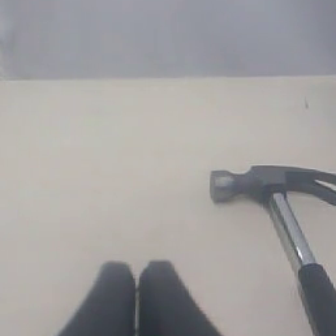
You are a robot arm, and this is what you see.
What's the distance to the point at x=262, y=300 from the camera position? -> 39.7 centimeters
Distance of the point at x=12, y=66 from the lens? -> 82.6 centimeters
What's the camera's distance to the point at x=235, y=111? -> 61.2 centimeters
